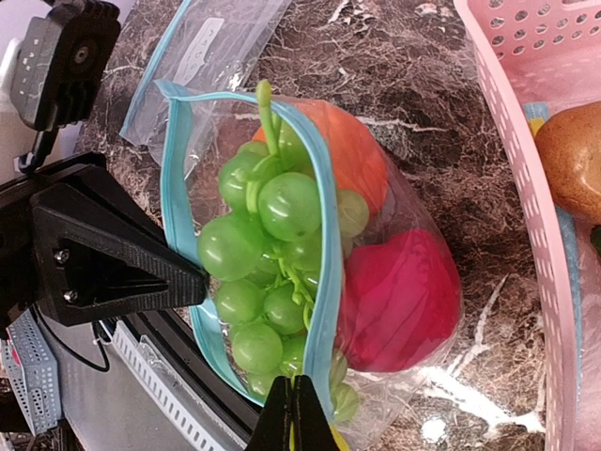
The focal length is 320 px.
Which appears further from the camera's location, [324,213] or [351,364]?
[351,364]

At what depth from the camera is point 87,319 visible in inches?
4.88

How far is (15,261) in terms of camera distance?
100mm

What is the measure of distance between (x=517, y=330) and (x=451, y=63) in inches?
6.85

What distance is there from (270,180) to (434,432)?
0.656ft

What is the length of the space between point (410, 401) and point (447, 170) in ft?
0.495

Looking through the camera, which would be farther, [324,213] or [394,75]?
[394,75]

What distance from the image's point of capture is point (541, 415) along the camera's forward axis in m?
0.135

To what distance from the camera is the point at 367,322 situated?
0.399ft

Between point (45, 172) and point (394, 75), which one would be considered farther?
point (394, 75)

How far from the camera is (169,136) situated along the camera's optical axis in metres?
0.116

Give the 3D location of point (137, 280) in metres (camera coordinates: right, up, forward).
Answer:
(-0.068, -0.024, 0.129)

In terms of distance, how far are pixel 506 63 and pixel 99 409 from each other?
2.104ft

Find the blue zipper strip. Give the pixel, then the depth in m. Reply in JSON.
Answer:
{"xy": [327, 282], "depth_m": 0.089}

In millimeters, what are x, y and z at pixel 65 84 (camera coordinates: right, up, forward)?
(-86, 54, 93)

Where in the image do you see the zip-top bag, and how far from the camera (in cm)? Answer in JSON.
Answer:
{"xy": [398, 297], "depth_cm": 12.4}

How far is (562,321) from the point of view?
8.0 centimetres

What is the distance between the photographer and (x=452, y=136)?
0.178m

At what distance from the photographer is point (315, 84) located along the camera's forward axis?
229 millimetres
